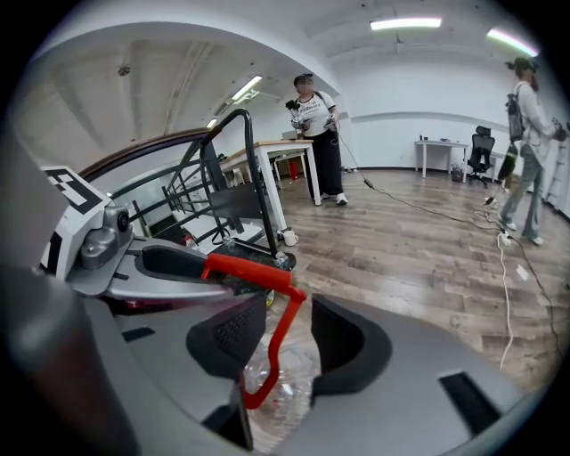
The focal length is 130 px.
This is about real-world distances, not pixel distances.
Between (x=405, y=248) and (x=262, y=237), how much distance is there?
44.02 inches

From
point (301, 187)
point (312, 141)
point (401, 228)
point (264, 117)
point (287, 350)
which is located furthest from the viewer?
point (264, 117)

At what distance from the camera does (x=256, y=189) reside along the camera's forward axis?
17.91 inches

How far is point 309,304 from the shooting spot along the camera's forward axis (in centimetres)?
56.8

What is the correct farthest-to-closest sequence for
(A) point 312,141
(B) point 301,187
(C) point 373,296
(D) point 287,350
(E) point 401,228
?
(B) point 301,187 > (A) point 312,141 > (E) point 401,228 > (C) point 373,296 > (D) point 287,350

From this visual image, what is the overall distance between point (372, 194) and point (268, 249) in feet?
5.31

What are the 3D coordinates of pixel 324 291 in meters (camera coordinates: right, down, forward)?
(0.180, 0.299, 0.610)

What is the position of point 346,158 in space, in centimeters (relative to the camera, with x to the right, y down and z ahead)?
(166.0, -203.5, 332.2)

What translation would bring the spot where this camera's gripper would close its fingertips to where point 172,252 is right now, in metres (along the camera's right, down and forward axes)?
(-0.107, -0.031, 0.002)

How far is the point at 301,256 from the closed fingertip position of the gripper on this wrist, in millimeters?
784

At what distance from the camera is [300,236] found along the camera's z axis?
1.10 metres

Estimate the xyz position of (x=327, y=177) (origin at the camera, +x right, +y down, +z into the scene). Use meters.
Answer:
(0.470, -0.628, 1.497)

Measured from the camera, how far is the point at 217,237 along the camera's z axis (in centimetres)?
123.9

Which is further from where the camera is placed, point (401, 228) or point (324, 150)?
point (324, 150)

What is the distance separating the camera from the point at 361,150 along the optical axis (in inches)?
120.57

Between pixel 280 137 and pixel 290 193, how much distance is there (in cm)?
323.5

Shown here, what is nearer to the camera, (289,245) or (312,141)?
(289,245)

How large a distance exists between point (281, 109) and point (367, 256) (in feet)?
16.98

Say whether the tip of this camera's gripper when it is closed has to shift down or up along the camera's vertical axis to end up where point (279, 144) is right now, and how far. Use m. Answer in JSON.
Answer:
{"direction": "up", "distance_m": 0.713}

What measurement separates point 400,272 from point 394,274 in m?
0.04

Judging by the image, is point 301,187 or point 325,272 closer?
point 325,272

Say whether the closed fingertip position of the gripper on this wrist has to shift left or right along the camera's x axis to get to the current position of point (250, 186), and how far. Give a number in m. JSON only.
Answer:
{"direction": "left", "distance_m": 0.129}

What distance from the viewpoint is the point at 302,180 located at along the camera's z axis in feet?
11.81

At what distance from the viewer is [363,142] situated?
290.9 cm

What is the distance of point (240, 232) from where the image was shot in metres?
1.19

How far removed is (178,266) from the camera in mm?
112

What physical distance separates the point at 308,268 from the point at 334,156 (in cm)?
130.1
